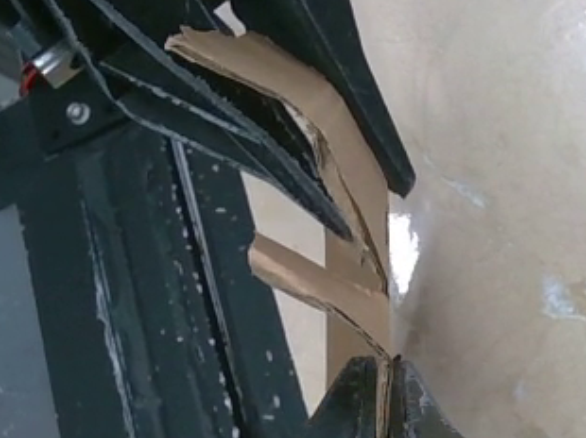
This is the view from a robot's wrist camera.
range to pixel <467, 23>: 0.394m.
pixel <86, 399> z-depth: 0.438m.
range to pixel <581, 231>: 0.343m.
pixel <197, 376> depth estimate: 0.414m.
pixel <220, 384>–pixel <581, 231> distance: 0.207m.
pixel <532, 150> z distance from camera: 0.363m.
